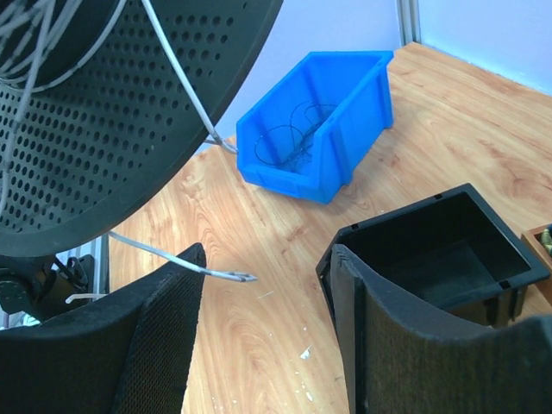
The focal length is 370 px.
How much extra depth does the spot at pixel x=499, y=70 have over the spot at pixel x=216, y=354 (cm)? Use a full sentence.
In this image, the spot at pixel x=499, y=70 is behind the spot at pixel x=216, y=354 by roughly 18.8 centimeters.
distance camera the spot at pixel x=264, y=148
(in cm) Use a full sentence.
The distance between the lens and the spot at pixel x=264, y=148 is 58.6 centimeters.
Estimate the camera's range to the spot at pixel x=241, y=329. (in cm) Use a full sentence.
The range from the camera to the spot at pixel x=241, y=329 is 43.5 centimeters.
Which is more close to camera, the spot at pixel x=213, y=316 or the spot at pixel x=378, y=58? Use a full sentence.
In the comparison between the spot at pixel x=213, y=316 and the spot at pixel x=378, y=58, the closer to the camera is the spot at pixel x=213, y=316.
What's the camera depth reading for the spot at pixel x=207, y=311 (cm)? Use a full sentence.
The distance between the lens and the spot at pixel x=207, y=311 is 47.0 centimeters.
